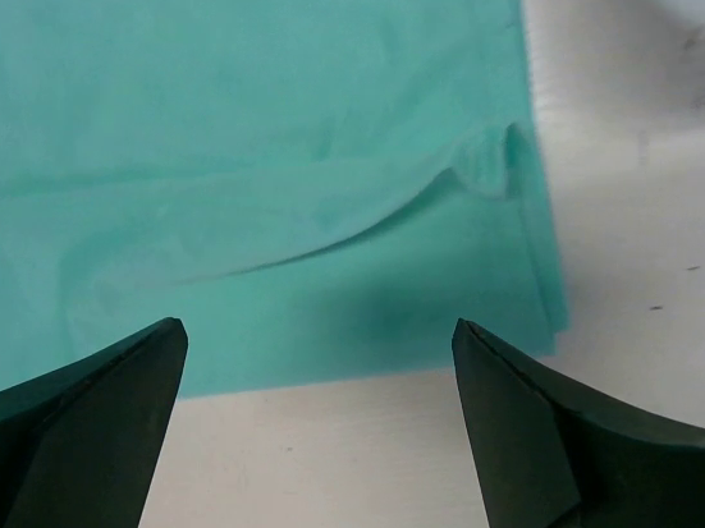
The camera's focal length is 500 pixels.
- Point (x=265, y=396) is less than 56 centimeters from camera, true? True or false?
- true
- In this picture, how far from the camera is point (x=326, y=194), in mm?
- 243 millimeters or so.
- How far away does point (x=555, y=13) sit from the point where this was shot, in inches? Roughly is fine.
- 8 inches or so.
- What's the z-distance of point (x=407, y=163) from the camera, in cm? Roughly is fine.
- Looks like 23 centimeters.
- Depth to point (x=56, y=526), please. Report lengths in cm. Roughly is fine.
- Around 8 centimeters.
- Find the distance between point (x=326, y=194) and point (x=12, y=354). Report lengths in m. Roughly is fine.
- About 0.23 meters, straight-line.
